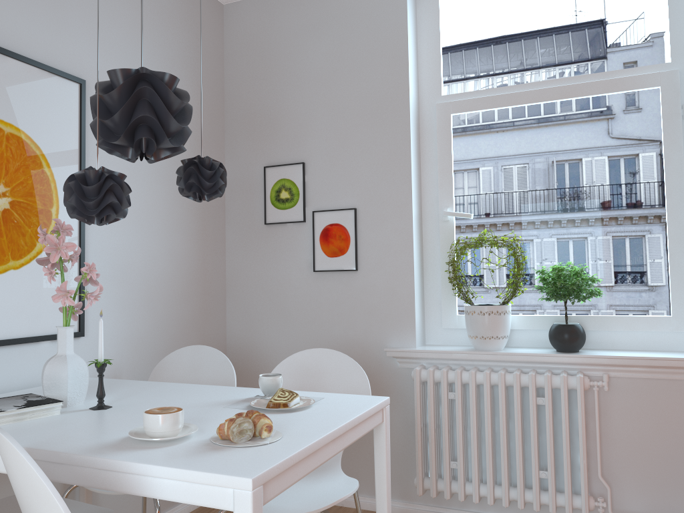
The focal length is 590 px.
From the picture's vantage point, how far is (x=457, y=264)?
112 inches

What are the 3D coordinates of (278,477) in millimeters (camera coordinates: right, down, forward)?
(-94, 463, 1205)

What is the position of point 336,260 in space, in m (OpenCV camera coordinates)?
(0.07, 0.06, 3.08)

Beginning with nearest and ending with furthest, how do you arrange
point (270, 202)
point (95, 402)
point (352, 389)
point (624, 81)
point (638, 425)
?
point (95, 402) < point (352, 389) < point (638, 425) < point (624, 81) < point (270, 202)

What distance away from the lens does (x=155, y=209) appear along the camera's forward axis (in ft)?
9.30

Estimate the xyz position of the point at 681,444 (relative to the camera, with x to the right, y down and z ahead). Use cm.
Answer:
(146, 80, 243)

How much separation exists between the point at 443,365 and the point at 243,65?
1.98m

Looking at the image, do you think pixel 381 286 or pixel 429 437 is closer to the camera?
pixel 429 437

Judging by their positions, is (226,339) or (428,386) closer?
(428,386)

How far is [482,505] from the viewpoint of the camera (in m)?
2.73

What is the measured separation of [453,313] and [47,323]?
1856 millimetres

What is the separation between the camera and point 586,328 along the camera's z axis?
2.73 metres

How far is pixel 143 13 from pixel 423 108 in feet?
4.81

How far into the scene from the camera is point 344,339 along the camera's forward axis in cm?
305

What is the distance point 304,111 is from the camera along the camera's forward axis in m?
3.20

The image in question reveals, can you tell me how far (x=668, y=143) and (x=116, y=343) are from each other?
8.48ft

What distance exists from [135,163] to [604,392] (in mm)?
2315

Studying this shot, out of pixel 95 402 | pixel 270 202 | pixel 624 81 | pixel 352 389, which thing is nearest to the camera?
pixel 95 402

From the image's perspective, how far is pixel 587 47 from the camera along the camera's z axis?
2.82 metres

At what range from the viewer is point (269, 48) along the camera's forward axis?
10.9 ft

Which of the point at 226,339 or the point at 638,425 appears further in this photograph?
the point at 226,339

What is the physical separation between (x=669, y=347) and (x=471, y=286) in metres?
0.90

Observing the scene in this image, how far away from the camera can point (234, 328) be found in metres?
3.33
